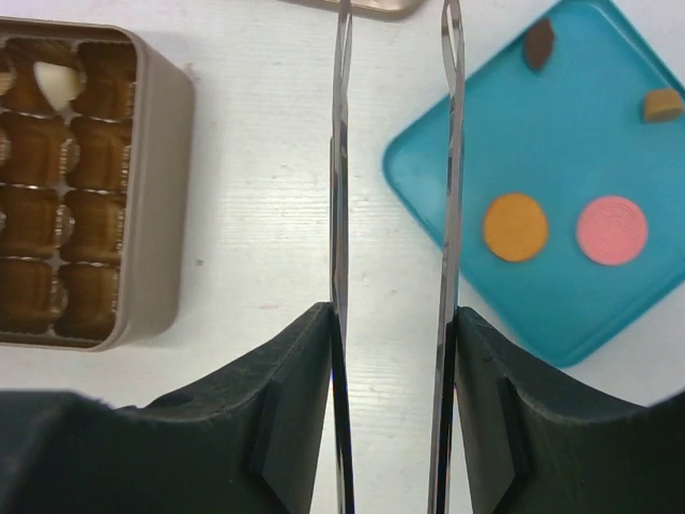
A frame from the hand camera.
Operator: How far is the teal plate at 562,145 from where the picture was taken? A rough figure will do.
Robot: 12 inches
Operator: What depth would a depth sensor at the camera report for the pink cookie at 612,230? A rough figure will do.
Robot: 12 inches
